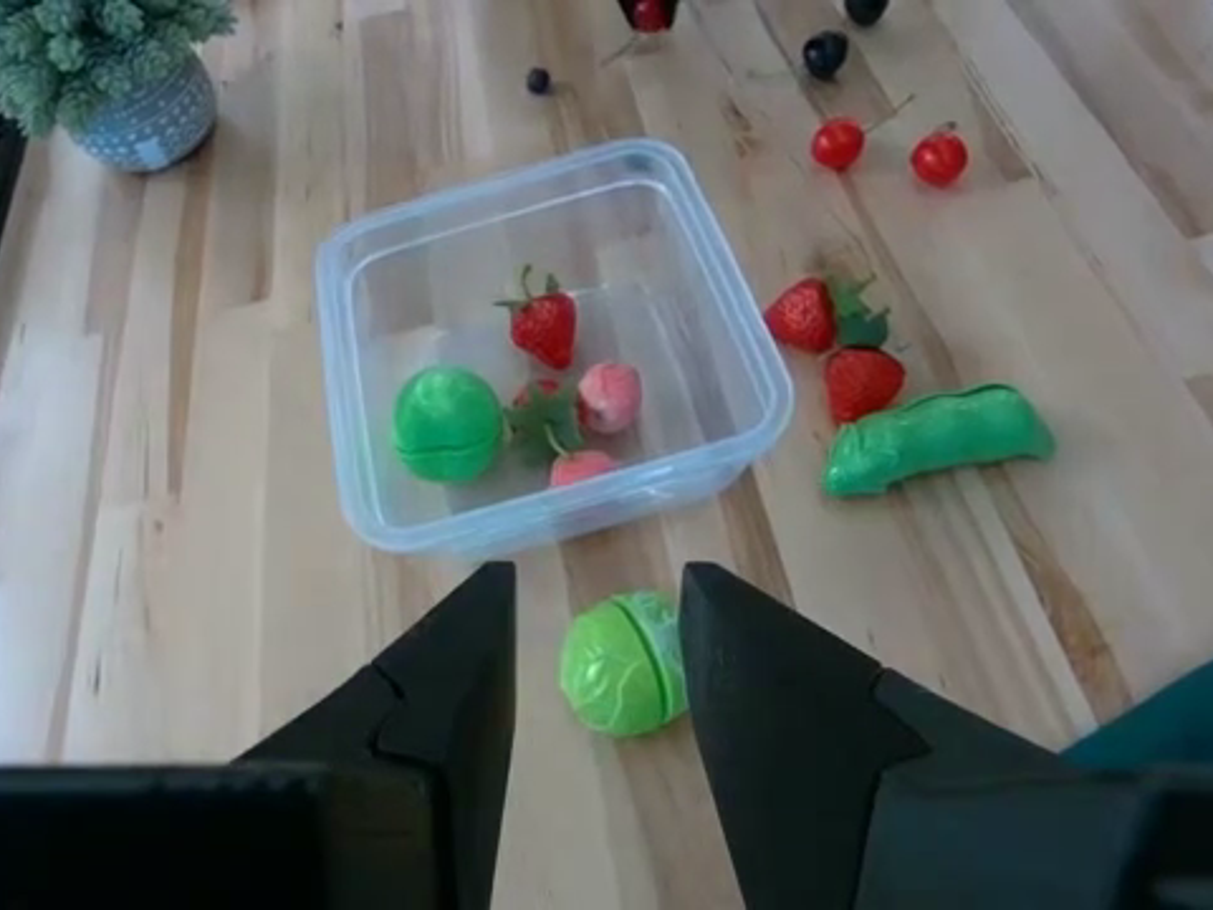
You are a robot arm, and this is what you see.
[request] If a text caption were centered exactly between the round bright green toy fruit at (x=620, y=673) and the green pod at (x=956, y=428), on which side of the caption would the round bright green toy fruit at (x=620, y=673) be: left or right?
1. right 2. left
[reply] 2
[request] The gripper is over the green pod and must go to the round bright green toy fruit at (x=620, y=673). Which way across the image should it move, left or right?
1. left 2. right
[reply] 1
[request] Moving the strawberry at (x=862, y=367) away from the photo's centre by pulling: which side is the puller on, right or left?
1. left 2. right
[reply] 2
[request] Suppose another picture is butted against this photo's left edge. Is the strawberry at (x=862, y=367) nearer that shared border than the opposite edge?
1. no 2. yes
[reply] 1
